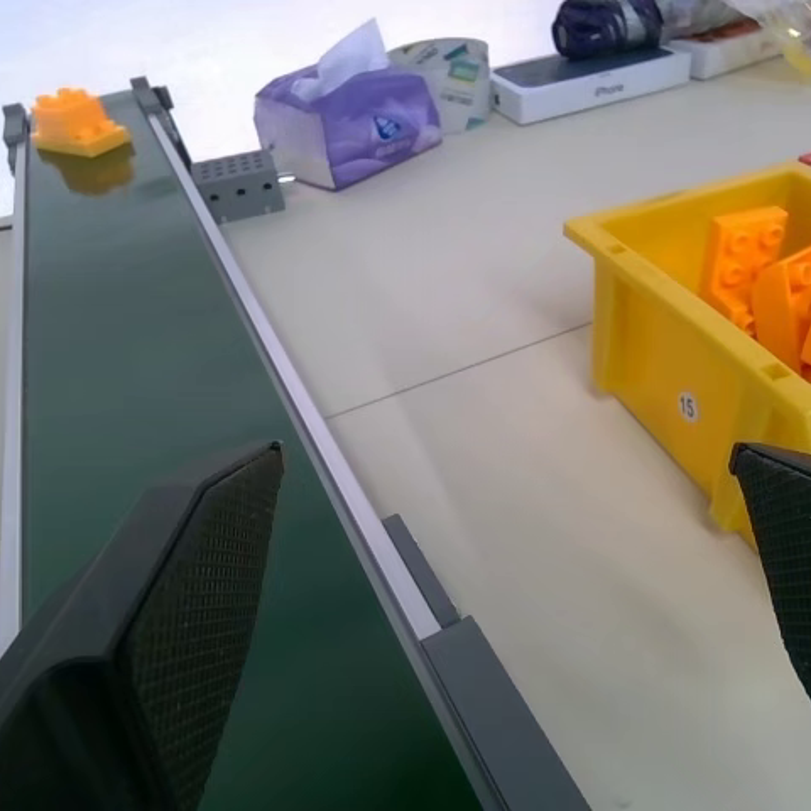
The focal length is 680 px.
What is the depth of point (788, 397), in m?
0.19
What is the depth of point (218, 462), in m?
0.09
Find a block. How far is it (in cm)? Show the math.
Pixel: (75, 122)
Edges: (32, 123), (115, 123)
Size in pixels = 115 - 32 = 83 px
Physical size ≈ 6.1 cm
Depth = focal length · physical size / size in pixels = 680 · 6.1 / 83 = 50.0 cm
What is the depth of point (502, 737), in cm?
13.2
